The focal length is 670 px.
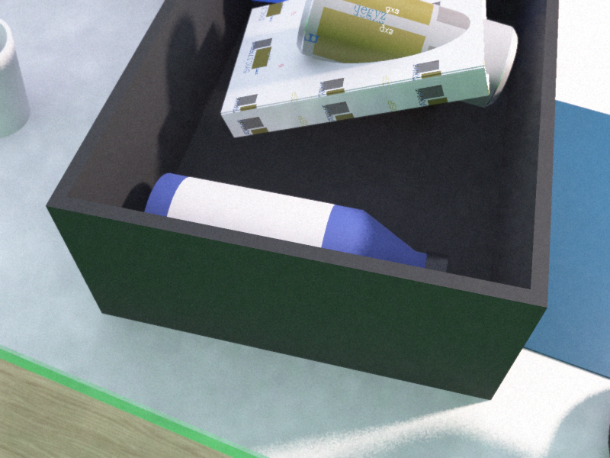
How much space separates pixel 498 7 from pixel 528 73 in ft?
0.569

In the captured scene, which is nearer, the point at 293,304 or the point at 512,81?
the point at 293,304

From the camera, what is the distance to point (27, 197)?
0.511 meters

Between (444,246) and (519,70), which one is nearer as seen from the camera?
(444,246)

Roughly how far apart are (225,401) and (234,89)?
206 millimetres

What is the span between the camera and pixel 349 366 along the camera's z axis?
42.9cm

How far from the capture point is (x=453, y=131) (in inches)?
21.48

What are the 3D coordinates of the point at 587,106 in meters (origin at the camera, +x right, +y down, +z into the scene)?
(0.237, -0.103, 0.566)

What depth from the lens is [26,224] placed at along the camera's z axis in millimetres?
497

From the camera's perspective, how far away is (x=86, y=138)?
38.4 centimetres

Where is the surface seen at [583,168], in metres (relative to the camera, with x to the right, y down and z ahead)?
(0.217, -0.047, 0.525)

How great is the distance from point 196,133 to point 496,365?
299 millimetres

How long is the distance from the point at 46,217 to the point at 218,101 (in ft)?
0.552

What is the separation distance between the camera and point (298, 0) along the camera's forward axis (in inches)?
19.84

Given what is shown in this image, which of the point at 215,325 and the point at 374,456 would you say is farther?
the point at 215,325

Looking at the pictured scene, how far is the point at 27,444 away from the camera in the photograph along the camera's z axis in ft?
3.332

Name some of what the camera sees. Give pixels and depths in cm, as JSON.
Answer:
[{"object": "book", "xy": [339, 88], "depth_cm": 42.2}]

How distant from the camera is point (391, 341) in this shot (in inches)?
15.23
